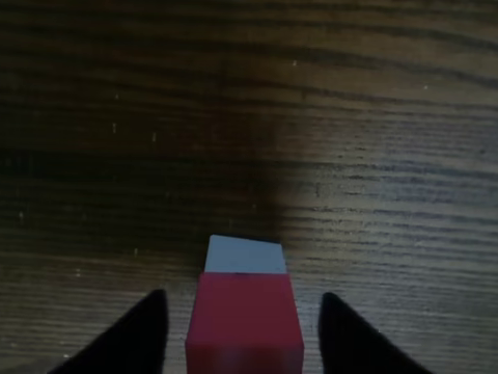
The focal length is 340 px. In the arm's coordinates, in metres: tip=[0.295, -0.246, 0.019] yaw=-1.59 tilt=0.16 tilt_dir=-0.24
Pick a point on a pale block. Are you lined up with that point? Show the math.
Pale block: pixel (246, 255)
Spot straight below the gripper: (239, 260)
Error right in the picture ≈ 0.003 m
Error up in the picture ≈ 0.008 m
Picture right, in the arm's axes = (cos(yaw), sin(yaw)) = (cos(-1.59), sin(-1.59)) = (-0.019, -1.000)
Picture up, in the arm's axes = (-sin(yaw), cos(yaw)) = (1.000, -0.019)
Move = error right * picture right + error up * picture up = 0.003 * (-0.019, -1.000) + 0.008 * (1.000, -0.019) = (0.008, -0.003) m
New position = tip + move = (0.295, -0.246) + (0.008, -0.003) = (0.303, -0.249) m
Distance to move = sqrt(0.008^2 + (-0.003)^2) = 0.009 m
Lined up (within 0.02 m)? 0.009 < 0.02, so yes
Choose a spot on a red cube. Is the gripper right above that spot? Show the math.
Red cube: pixel (246, 324)
Spot straight below the gripper: (239, 260)
Error right in the picture ≈ 0.002 m
Error up in the picture ≈ 0.010 m, after correcting for the viewing angle (in raw pixels, the point is below the landing spot)
Picture right, in the arm's axes = (cos(yaw), sin(yaw)) = (cos(-1.59), sin(-1.59)) = (-0.019, -1.000)
Picture up, in the arm's axes = (-sin(yaw), cos(yaw)) = (1.000, -0.019)
Move = error right * picture right + error up * picture up = 0.002 * (-0.019, -1.000) + 0.010 * (1.000, -0.019) = (0.010, -0.002) m
New position = tip + move = (0.295, -0.246) + (0.010, -0.002) = (0.305, -0.248) m
Distance to move = sqrt(0.010^2 + (-0.002)^2) = 0.010 m
Lined up (within 0.02 m)? 0.010 < 0.02, so yes
